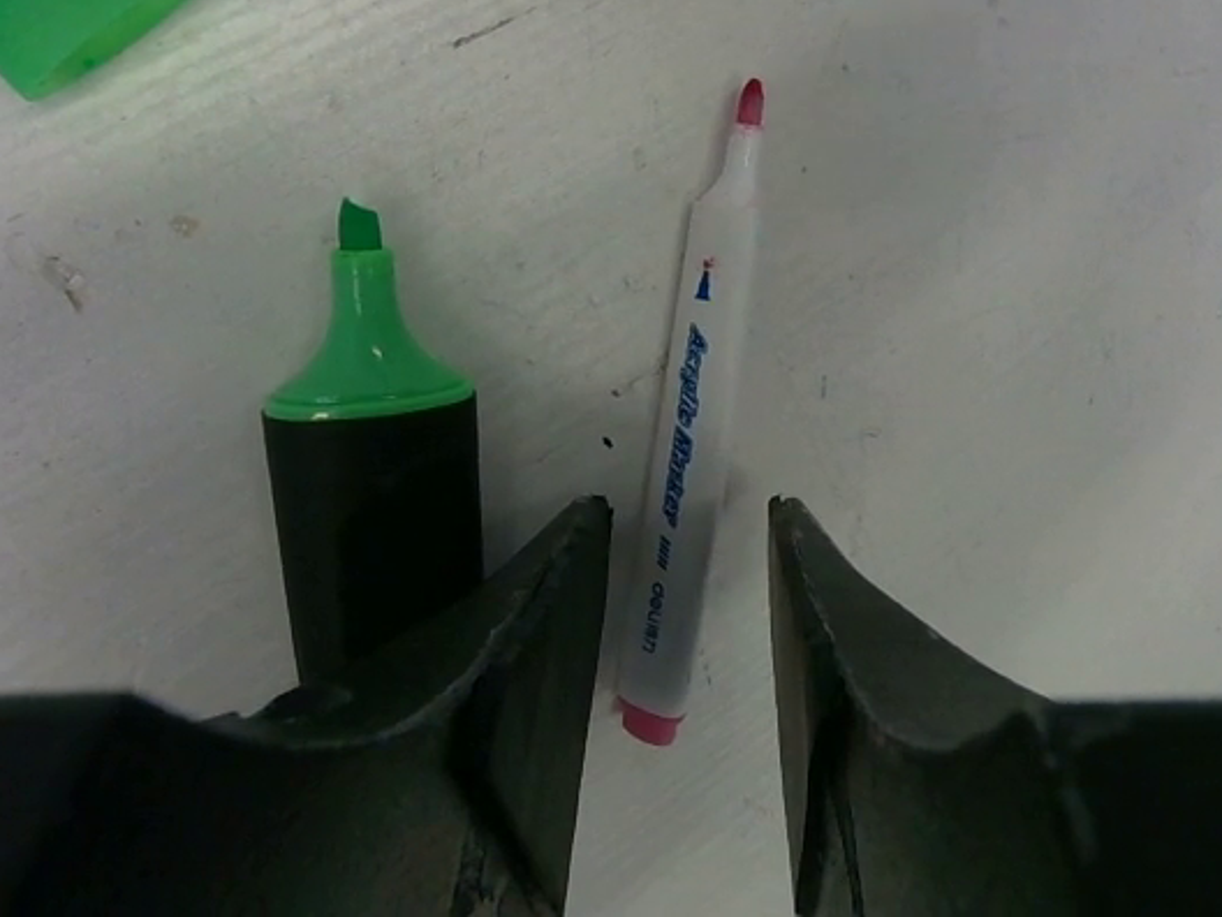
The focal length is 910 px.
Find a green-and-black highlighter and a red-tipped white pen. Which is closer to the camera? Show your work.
Green-and-black highlighter: pixel (371, 429), depth ≈ 11.9 cm
Red-tipped white pen: pixel (690, 455), depth ≈ 15.2 cm
Compare the depths: 11.9 < 15.2
Closer: green-and-black highlighter
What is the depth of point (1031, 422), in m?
0.197
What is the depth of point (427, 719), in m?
0.068
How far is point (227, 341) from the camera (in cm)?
12.3
